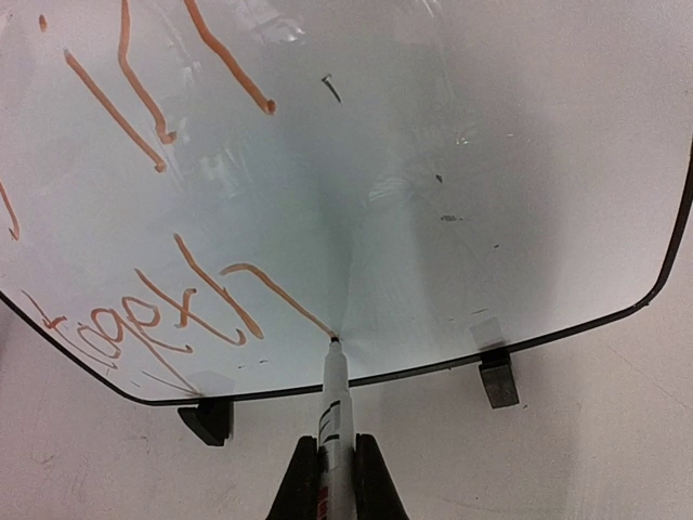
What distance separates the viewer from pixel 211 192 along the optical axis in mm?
91

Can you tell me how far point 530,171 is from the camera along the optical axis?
0.083 meters

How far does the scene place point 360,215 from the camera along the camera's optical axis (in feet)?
0.314

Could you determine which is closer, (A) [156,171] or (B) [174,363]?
(A) [156,171]

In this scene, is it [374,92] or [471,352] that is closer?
[374,92]

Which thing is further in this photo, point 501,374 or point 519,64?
point 501,374

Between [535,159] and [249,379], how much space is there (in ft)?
0.478

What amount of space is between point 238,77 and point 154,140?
28mm

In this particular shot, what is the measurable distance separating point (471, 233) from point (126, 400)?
0.885 feet

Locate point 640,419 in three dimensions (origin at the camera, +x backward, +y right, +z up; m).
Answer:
(-0.125, 0.141, -0.073)

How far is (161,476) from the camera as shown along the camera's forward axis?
0.202m

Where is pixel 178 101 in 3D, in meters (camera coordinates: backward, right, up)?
(-0.073, -0.036, 0.036)

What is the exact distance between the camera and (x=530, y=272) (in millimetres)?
109

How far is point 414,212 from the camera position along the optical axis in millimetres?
94

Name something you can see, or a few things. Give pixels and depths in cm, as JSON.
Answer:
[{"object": "marker", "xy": [336, 401], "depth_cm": 10.5}]

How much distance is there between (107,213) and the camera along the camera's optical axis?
0.097m

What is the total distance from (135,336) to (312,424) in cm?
10.0

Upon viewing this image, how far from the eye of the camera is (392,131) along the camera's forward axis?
0.078 m
